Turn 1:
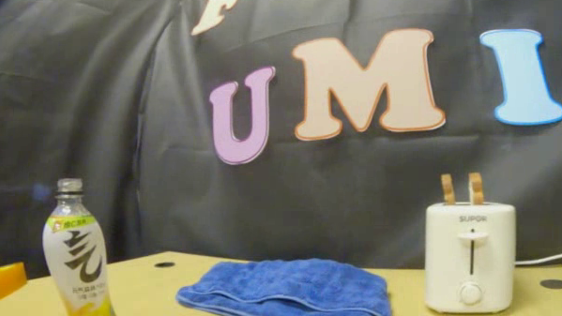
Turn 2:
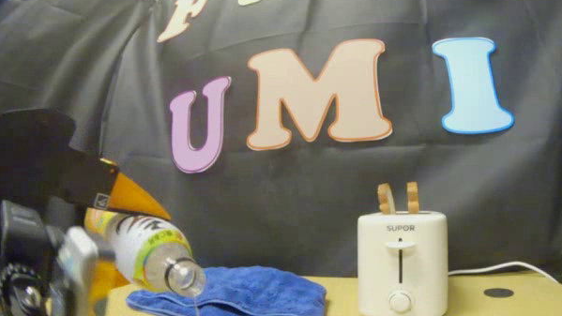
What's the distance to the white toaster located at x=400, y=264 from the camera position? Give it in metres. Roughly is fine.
Around 0.35 metres.

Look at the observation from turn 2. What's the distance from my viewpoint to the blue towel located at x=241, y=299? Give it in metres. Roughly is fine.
Around 0.39 metres.

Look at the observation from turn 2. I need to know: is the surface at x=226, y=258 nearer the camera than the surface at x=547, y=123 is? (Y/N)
N.

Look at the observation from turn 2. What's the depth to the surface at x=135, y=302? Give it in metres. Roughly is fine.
Around 0.43 metres.

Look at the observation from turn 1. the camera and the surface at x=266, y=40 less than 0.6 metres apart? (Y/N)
N.

